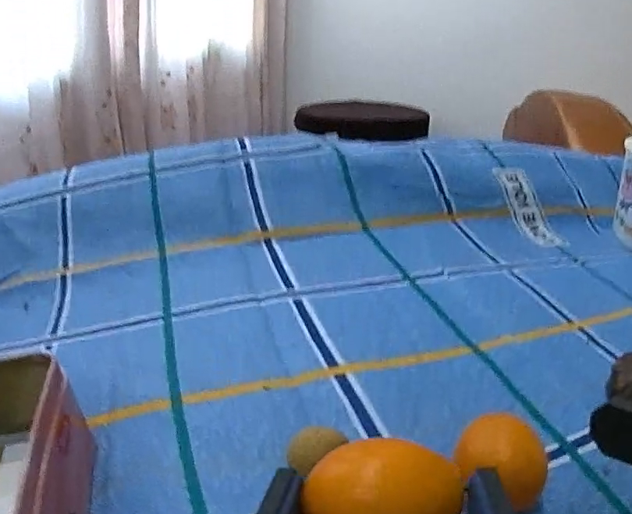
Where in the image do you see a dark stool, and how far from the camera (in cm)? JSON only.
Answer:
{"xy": [361, 119], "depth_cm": 196.5}

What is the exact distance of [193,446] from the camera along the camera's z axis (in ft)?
0.600

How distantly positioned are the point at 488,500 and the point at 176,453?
136 mm

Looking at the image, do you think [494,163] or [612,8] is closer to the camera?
[494,163]

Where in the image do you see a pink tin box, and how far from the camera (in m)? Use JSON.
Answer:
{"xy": [61, 451], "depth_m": 0.146}

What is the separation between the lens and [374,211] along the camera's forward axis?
0.381 metres

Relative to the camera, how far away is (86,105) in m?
1.210

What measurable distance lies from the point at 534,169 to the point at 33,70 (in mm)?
1184

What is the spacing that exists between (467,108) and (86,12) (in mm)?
1853

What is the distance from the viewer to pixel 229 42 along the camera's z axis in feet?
6.287

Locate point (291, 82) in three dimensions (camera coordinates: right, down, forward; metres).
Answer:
(-0.155, -0.955, 2.484)

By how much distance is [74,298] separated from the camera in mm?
299

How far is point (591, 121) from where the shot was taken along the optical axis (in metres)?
1.234

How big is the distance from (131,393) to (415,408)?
136 millimetres

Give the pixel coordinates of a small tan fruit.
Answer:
(314, 445)

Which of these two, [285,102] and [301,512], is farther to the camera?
[285,102]

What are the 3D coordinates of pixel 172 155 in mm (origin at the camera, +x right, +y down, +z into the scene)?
(-122, -90, 388)

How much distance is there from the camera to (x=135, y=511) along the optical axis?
154mm

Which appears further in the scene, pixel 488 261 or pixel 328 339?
pixel 488 261

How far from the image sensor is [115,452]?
0.180 metres
